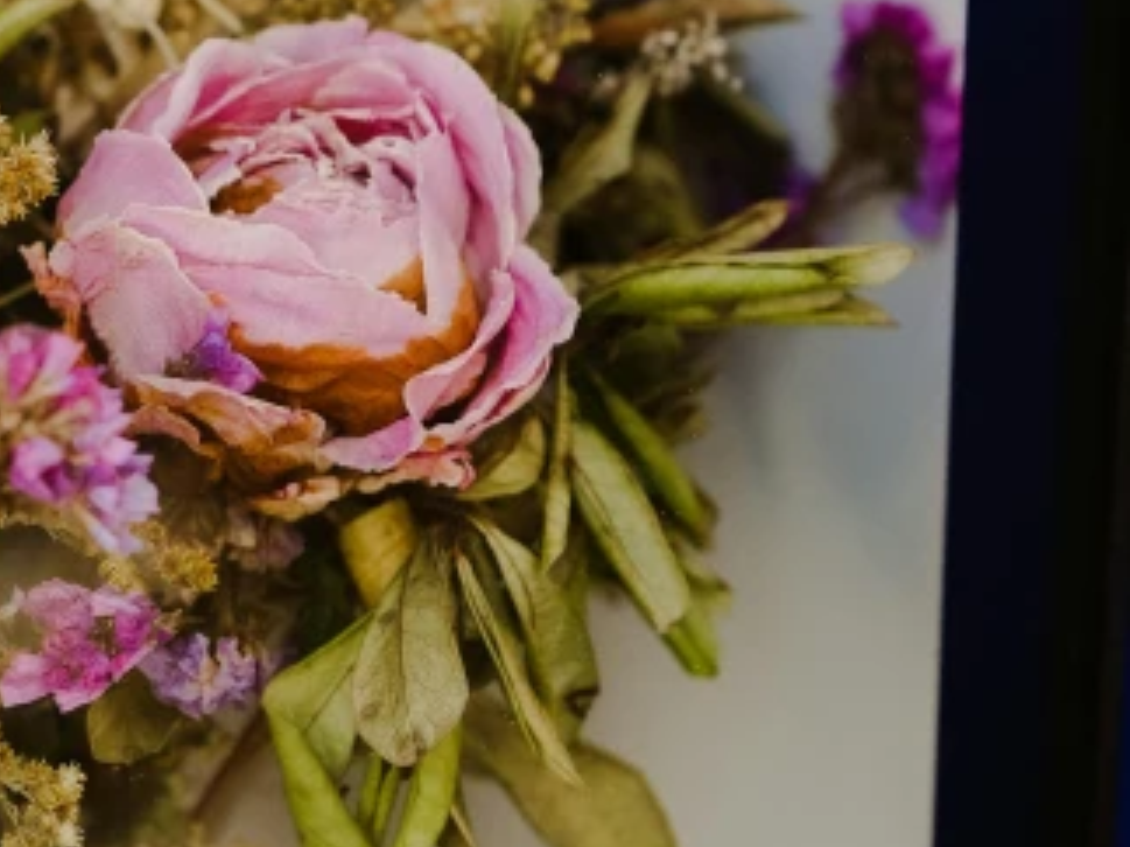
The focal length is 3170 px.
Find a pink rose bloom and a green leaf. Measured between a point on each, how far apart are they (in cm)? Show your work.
Pink rose bloom: at (316, 260), depth ≈ 49.2 cm
Green leaf: at (746, 281), depth ≈ 52.8 cm
Offset in the image plane ≈ 7.3 cm
Depth offset = 52.8 − 49.2 = 3.6 cm
Distance = √(offset in the image plane² + depth offset²) = √(7.3² + 3.6²) = 8.1 cm
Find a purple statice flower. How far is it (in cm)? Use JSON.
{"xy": [47, 425], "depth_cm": 45.0}
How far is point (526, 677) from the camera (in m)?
0.515
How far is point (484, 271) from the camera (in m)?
0.509
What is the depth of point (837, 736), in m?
0.617
